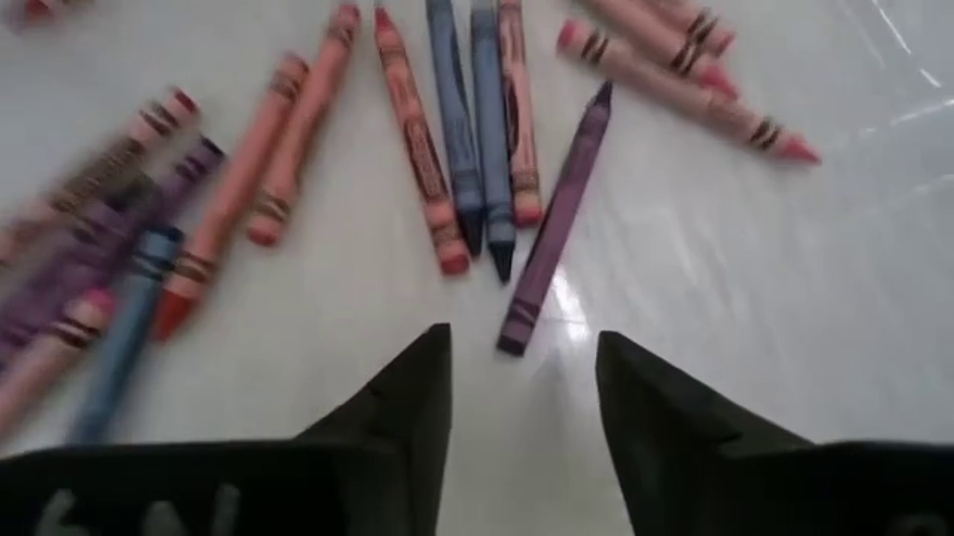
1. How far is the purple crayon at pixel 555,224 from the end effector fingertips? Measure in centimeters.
5.3
